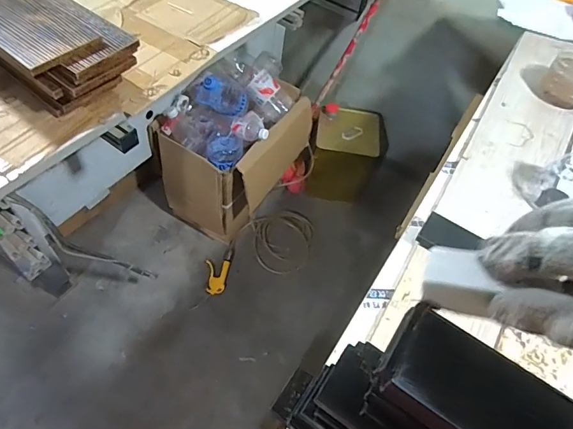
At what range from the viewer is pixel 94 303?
1408mm

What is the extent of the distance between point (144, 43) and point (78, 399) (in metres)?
1.07

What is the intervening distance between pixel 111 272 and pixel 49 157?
3.212ft

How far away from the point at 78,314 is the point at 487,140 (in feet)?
4.38

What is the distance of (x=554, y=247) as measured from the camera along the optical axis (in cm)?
20.0

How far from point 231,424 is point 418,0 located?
150.9 centimetres

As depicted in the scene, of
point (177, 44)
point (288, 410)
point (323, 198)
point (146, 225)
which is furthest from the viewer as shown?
point (323, 198)

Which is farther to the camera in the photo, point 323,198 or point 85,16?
point 323,198

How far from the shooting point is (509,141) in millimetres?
766

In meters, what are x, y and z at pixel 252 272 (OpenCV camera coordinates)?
(-0.129, 0.220, 1.541)

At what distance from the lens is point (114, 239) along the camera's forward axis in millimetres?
1564

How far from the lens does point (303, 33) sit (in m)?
1.82

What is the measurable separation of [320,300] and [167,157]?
720mm

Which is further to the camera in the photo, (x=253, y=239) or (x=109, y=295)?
(x=253, y=239)

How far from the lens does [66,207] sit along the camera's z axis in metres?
1.19

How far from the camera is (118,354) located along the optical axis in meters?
1.34

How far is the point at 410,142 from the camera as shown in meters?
1.70

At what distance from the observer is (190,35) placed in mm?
865

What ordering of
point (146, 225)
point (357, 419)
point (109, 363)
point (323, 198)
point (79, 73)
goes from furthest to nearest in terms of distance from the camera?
point (323, 198) → point (146, 225) → point (109, 363) → point (79, 73) → point (357, 419)

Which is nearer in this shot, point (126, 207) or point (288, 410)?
point (288, 410)

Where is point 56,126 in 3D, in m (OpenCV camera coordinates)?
(-0.385, -0.148, 0.668)

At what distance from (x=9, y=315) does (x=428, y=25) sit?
5.775 ft

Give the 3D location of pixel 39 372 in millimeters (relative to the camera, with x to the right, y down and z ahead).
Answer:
(-780, 499, 1255)
